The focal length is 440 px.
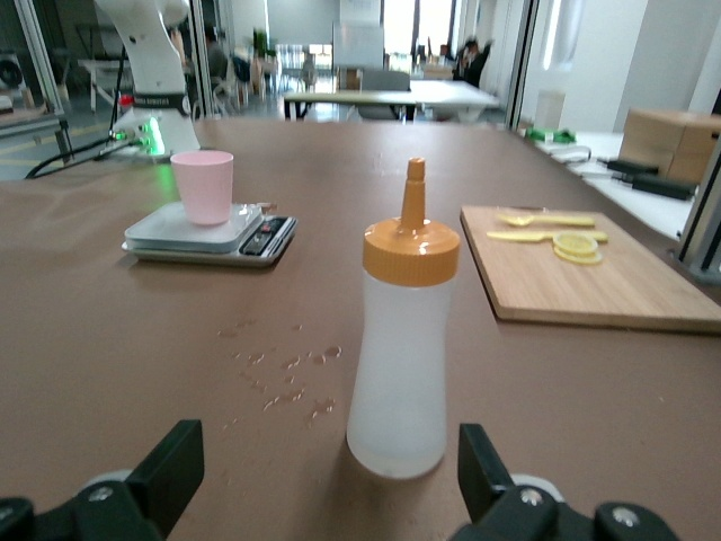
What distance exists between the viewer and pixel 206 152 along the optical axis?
0.586 m

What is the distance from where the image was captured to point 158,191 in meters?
0.830

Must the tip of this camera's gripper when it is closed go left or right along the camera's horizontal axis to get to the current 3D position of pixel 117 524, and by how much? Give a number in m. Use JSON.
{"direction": "left", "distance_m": 0.042}

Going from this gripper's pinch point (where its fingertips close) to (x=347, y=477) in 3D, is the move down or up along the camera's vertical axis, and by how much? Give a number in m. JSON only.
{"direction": "down", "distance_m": 0.075}

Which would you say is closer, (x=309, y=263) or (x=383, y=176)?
(x=309, y=263)

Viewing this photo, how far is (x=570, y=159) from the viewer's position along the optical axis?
118.5 cm

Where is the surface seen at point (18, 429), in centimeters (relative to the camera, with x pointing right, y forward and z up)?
(-24.9, 31.2, -11.4)

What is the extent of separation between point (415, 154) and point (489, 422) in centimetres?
95.8

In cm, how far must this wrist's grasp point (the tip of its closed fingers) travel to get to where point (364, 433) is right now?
12.4

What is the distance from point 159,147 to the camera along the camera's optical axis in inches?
40.84

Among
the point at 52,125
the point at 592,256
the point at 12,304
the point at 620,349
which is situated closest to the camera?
the point at 620,349

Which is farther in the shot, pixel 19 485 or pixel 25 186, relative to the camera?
pixel 25 186

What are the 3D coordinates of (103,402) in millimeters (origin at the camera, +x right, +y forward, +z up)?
(-204, 338, -102)

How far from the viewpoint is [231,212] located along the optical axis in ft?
2.020

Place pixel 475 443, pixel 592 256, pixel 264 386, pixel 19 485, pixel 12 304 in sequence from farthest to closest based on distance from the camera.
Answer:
pixel 592 256 → pixel 12 304 → pixel 264 386 → pixel 19 485 → pixel 475 443

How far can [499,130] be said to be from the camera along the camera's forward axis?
1632mm

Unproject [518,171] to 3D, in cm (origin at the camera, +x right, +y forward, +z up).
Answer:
(37.6, 105.2, 24.4)

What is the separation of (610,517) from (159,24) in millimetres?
1156

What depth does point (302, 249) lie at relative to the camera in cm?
60.6

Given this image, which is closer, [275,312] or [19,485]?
[19,485]

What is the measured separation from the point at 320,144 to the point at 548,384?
1.061 meters

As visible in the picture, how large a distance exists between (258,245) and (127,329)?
0.622ft

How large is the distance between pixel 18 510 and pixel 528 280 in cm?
49.3

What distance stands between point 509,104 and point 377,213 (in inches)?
45.48

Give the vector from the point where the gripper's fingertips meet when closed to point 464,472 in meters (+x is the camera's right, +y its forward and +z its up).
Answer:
(0.043, -0.025, -0.004)

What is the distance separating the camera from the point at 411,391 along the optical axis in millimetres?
259

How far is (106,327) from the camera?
427 mm
